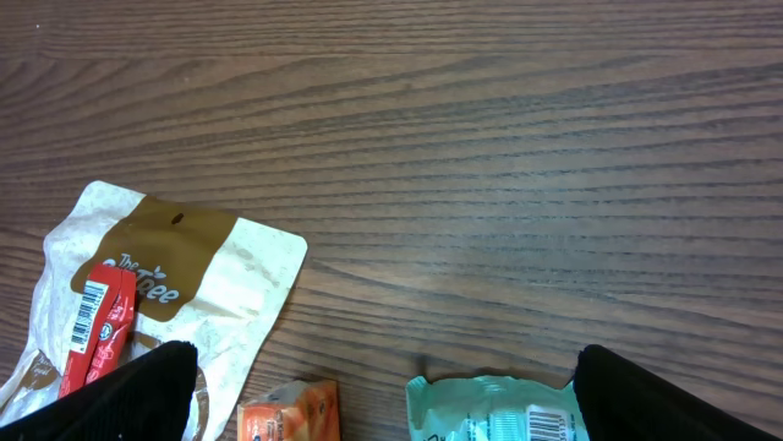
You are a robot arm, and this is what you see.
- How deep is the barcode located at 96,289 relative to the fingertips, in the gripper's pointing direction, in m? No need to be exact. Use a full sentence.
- Along where the gripper points, the separation between its tips and the barcode located at 96,289 is 0.09 m.
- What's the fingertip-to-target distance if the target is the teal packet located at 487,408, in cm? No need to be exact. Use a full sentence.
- The gap between the jaw tips and the teal packet located at 487,408 is about 9 cm.
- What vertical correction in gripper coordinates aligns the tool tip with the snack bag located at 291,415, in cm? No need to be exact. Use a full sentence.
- The up/down offset of the snack bag located at 291,415 from the tool axis, in the end effector's frame, is 6 cm down.
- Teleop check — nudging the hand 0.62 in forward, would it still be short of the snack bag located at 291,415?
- Yes.
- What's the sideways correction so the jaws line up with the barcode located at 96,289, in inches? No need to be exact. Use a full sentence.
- The off-center distance of the barcode located at 96,289 from the gripper centerline is 6 in left.
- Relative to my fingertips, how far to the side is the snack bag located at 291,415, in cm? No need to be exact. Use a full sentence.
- To be in line with the snack bag located at 291,415, the fingertips should slide 4 cm left.
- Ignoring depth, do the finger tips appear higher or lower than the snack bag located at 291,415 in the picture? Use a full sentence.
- The finger tips are higher in the picture.
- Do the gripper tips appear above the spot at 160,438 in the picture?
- Yes.
